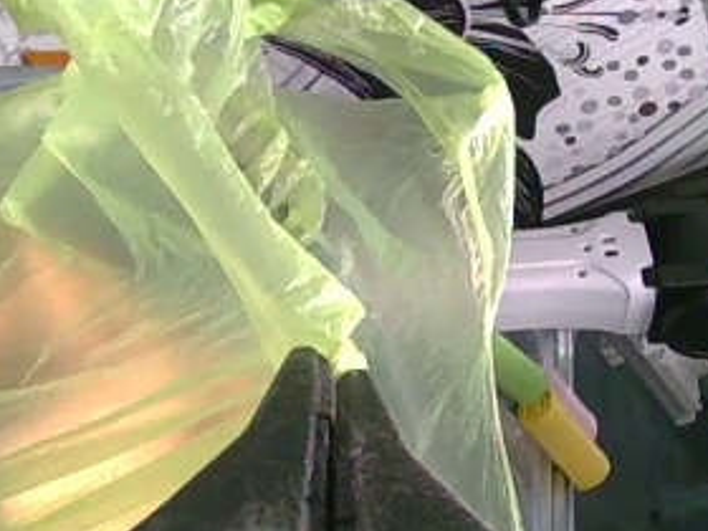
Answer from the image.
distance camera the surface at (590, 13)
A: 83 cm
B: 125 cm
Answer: A
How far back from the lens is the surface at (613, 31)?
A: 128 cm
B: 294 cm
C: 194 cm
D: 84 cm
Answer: D
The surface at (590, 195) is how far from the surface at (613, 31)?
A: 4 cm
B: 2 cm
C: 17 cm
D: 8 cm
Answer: C
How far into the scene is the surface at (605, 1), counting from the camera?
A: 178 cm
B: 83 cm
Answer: B
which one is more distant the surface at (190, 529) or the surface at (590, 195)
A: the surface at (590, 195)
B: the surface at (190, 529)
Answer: A
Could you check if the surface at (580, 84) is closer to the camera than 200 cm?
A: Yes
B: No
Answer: A
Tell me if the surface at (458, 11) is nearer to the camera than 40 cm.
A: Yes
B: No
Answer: B
